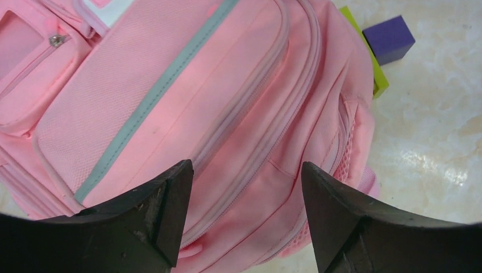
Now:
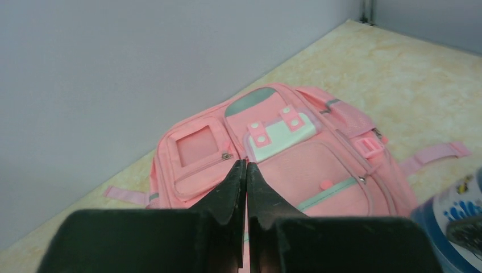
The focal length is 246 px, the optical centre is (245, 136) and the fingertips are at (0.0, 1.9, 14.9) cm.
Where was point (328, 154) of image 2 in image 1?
out of view
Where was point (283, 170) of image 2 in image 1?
[151, 19]
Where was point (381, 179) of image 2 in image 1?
out of view
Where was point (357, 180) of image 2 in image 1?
out of view
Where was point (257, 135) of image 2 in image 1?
out of view
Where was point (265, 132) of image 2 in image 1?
out of view
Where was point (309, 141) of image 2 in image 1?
out of view
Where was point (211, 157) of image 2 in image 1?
[34, 52]
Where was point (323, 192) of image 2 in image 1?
[211, 17]
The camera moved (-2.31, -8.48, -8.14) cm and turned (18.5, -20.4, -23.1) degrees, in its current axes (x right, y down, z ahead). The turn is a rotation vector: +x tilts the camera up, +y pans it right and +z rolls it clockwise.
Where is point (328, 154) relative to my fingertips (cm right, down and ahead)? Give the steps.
Same point in image 1: out of view, so can't triangulate
Depth ≈ 32.7 cm
Right of the camera ≈ 11.2 cm
Down from the camera ≈ 2.5 cm
From the fingertips = (right, down, depth) − fingertips = (11.2, 2.5, 32.7) − (0.0, 1.9, 14.9) = (11.2, 0.6, 17.8) cm
Between the fingers? no
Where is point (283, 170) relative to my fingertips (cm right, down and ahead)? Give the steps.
Same point in image 1: (151, 19)
Lens distortion: small
With the camera's turn undone = (151, 19) rotated by (-18.5, 20.4, 23.1) degrees = (277, 101)
Disparity in y = 101 − 170 = -69 px
Pixels from centre = 101 − 136 = -35 px
Depth = (focal length × move down − pixels from centre × move ahead) / disparity = (246 × (-8.48) − (-35) × (-8.14)) / (-69) = (-2086.08 − 284.9) / (-69) = -2370.98 / (-69) = 34.4 cm
Right of the camera = (x − centre x) × depth / focal length = (283 − 245) × 34.4 / 246 = 5.3 cm
Down from the camera = (y − centre y) × depth / focal length = (170 − 136) × 34.4 / 246 = 4.8 cm
From the fingertips = (right, down, depth) − fingertips = (5.3, 4.8, 34.4) − (0.0, 1.9, 14.9) = (5.3, 2.9, 19.5) cm
Between the fingers? no
